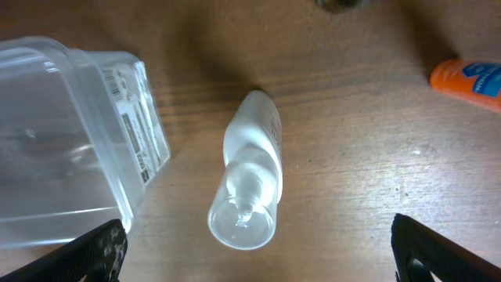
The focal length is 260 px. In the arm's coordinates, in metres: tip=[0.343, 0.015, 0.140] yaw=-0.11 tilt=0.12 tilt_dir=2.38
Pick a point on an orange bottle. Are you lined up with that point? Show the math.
Orange bottle: pixel (465, 79)
Spot straight below the gripper: (254, 186)
Offset right in the picture ≈ 0.136 m
Offset up in the picture ≈ 0.045 m
Picture right, in the arm's axes = (cos(yaw), sin(yaw)) = (cos(-0.11), sin(-0.11)) = (0.994, -0.110)
Picture up, in the arm's axes = (-sin(yaw), cos(yaw)) = (0.110, 0.994)
Move = offset right · picture right + offset up · picture up = 0.136 · (0.994, -0.110) + 0.045 · (0.110, 0.994) = (0.140, 0.030) m
Target = tip + move = (0.343, 0.015) + (0.140, 0.030) = (0.483, 0.045) m
Distance to move = √(0.140² + 0.030²) = 0.143 m
Lined up (within 0.02 m)? 0.143 ≥ 0.02, so no
